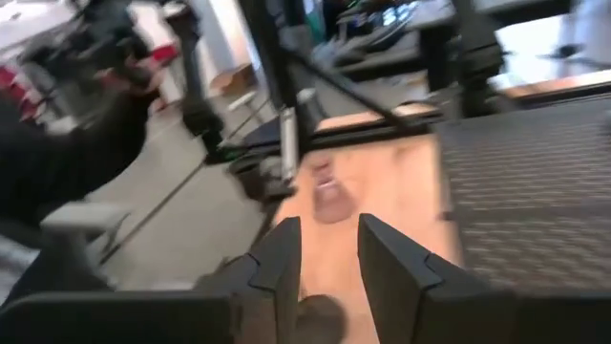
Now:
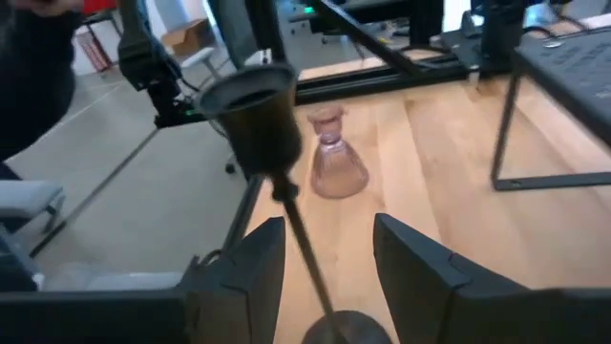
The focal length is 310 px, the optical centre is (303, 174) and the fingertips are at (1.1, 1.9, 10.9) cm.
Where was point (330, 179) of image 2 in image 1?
[325, 208]
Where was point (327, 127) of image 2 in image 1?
[320, 171]
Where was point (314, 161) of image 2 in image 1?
[314, 195]
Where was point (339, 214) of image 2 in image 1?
[329, 234]
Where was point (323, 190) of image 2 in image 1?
[320, 217]
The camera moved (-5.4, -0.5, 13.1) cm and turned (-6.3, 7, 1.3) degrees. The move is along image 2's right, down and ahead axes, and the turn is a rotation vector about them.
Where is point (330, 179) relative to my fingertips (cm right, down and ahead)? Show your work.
Same point in image 1: (325, 208)
Lens distortion: small
Corrected for the turn = (325, 208) rotated by (6.3, -7, -1.3) degrees = (287, 174)
Parallax in x = 287 - 330 = -43 px
Pixels from centre = 287 - 303 = -16 px
Depth = (focal length · move right - pixels from centre · move ahead) / parallax = (310 · (-5.4) - (-16) · 13.1) / (-43) = (-1674 - (-209.6)) / (-43) = -1464.4 / (-43) = 34.1 cm
Right of the camera = (x - centre x) · depth / focal length = (330 - 303) · 34.1 / 310 = 3.0 cm
Down from the camera = (y - centre y) · depth / focal length = (179 - 174) · 34.1 / 310 = 0.6 cm
From the fingertips = (right, down, depth) - fingertips = (3.0, 0.6, 34.1) - (1.1, 1.9, 10.9) = (1.9, -1.3, 23.2) cm
Between the fingers? no
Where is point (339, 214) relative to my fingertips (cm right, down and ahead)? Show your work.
Same point in image 1: (329, 234)
Lens distortion: small
Corrected for the turn = (329, 234) rotated by (6.3, -7, -1.3) degrees = (292, 199)
Parallax in x = 292 - 339 = -47 px
Pixels from centre = 292 - 303 = -11 px
Depth = (focal length · move right - pixels from centre · move ahead) / parallax = (310 · (-5.4) - (-11) · 13.1) / (-47) = (-1674 - (-144.1)) / (-47) = -1529.9 / (-47) = 32.6 cm
Right of the camera = (x - centre x) · depth / focal length = (339 - 303) · 32.6 / 310 = 3.8 cm
Down from the camera = (y - centre y) · depth / focal length = (214 - 174) · 32.6 / 310 = 4.2 cm
From the fingertips = (right, down, depth) - fingertips = (3.8, 4.2, 32.6) - (1.1, 1.9, 10.9) = (2.7, 2.3, 21.7) cm
Between the fingers? no
